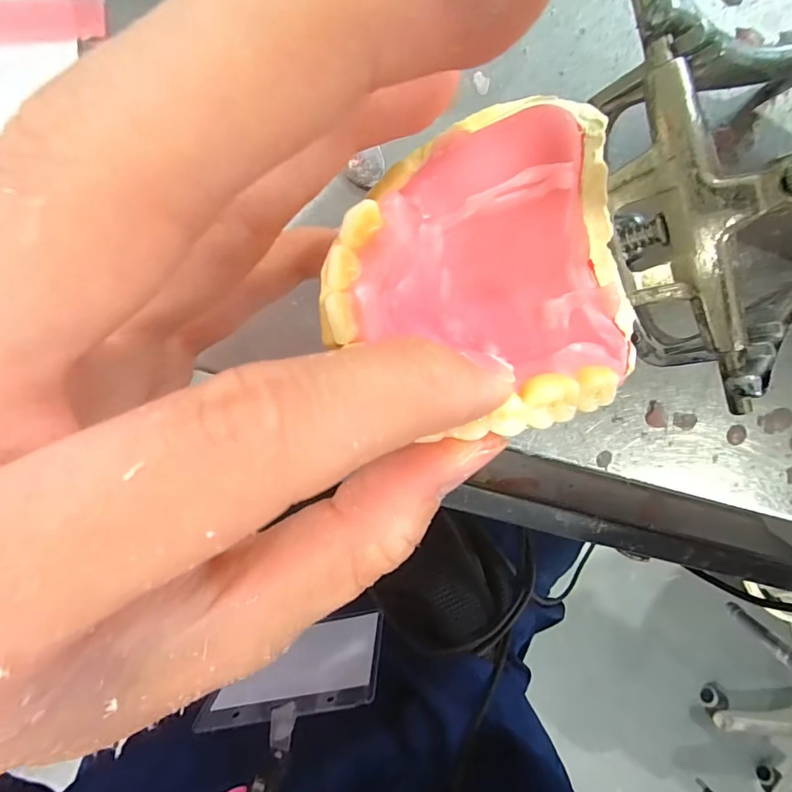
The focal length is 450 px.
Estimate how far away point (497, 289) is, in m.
0.069
